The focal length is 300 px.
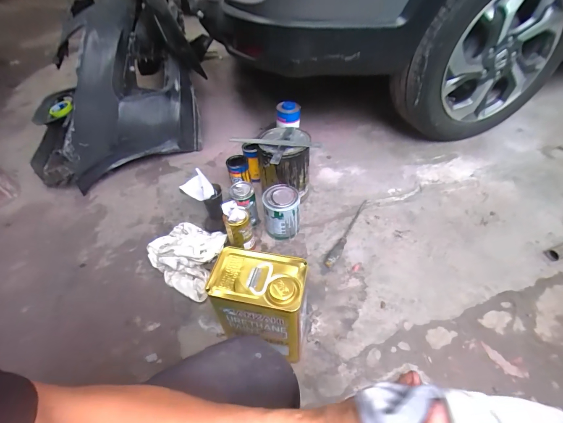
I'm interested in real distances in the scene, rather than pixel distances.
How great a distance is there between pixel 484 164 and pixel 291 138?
0.716 metres

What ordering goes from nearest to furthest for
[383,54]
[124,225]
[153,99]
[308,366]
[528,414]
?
1. [528,414]
2. [308,366]
3. [383,54]
4. [124,225]
5. [153,99]

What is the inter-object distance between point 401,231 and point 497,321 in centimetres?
30.9

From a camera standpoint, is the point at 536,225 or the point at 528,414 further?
the point at 536,225

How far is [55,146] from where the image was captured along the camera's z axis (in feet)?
4.208

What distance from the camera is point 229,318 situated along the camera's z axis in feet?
1.797

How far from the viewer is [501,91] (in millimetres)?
1077

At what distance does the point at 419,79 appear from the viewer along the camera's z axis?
95.7 centimetres

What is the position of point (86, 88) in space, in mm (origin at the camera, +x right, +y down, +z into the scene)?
(-708, -446, 1084)

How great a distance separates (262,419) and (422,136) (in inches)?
45.94

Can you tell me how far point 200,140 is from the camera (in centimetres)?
120.1

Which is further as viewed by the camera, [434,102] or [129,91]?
[129,91]

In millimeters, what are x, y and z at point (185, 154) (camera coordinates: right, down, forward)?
(-385, -228, 1199)

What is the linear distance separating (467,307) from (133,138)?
1.171 m

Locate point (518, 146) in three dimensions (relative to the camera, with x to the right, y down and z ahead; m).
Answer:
(0.891, -0.244, 1.123)

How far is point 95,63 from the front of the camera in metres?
1.062

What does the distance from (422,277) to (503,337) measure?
204mm

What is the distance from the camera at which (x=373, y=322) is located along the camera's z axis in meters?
0.702

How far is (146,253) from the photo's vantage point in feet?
2.867

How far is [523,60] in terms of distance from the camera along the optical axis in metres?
1.022

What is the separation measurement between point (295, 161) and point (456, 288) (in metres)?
0.531

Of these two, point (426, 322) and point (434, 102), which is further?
point (434, 102)

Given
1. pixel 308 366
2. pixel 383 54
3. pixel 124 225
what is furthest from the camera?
pixel 124 225
